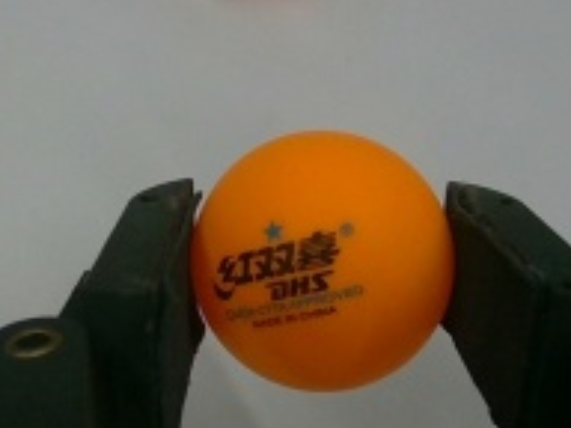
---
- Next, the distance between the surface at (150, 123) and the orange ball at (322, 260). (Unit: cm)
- Around 13 centimeters
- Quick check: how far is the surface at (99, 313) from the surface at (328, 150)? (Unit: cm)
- Around 3 centimeters
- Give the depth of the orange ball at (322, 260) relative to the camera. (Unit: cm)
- Around 7 centimeters
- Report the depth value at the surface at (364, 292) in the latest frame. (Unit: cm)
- Around 7 centimeters
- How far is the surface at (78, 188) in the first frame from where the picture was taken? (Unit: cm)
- Around 18 centimeters
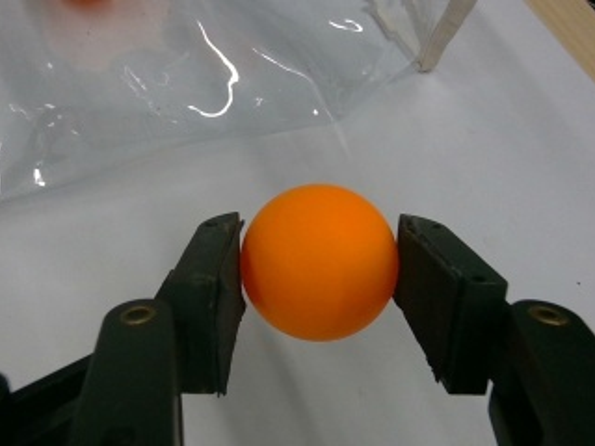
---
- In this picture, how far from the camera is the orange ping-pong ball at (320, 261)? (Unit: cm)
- Around 8 centimeters
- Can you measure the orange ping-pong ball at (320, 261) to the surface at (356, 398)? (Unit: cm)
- Around 10 centimeters
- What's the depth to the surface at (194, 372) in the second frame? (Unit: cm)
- Around 6 centimeters
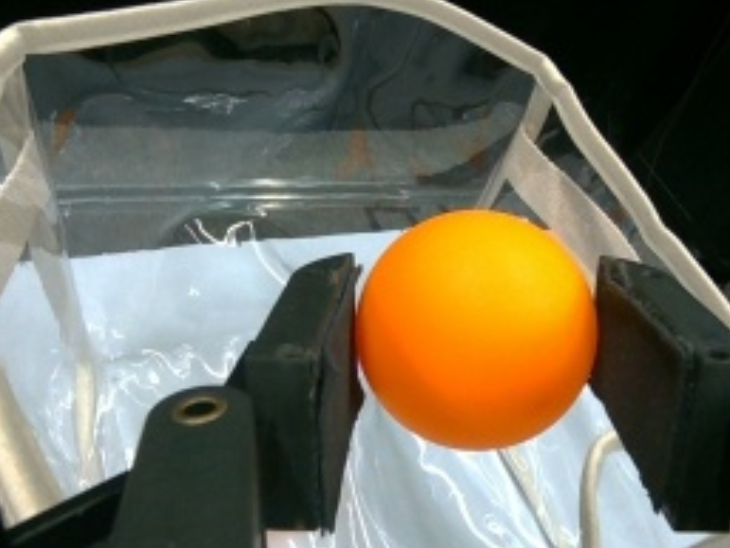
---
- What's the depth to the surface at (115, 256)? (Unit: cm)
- Around 40 centimeters
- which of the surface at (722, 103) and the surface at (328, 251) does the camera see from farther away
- The surface at (722, 103)
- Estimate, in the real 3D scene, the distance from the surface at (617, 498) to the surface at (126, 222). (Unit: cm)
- Around 33 centimeters
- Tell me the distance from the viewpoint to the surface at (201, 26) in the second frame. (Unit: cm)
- Around 21 centimeters
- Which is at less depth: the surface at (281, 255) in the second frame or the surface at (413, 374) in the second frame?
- The surface at (281, 255) in the second frame
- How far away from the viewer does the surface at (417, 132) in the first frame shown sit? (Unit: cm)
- Around 21 centimeters
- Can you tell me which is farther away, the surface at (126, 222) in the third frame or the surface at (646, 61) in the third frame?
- The surface at (646, 61) in the third frame
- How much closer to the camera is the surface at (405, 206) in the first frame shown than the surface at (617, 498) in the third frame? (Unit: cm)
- 30 centimeters
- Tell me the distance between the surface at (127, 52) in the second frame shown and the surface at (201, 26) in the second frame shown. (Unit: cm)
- Around 4 centimeters
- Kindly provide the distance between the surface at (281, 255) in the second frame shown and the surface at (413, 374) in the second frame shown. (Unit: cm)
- Around 11 centimeters
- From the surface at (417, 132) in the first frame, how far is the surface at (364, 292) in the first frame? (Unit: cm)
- Around 14 centimeters
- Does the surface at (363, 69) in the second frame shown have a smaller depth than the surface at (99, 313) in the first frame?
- No
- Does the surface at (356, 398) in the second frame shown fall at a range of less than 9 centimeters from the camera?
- No
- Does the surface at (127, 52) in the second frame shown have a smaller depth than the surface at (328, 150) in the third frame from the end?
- No
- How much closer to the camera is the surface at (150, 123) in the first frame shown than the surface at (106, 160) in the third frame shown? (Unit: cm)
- 9 centimeters
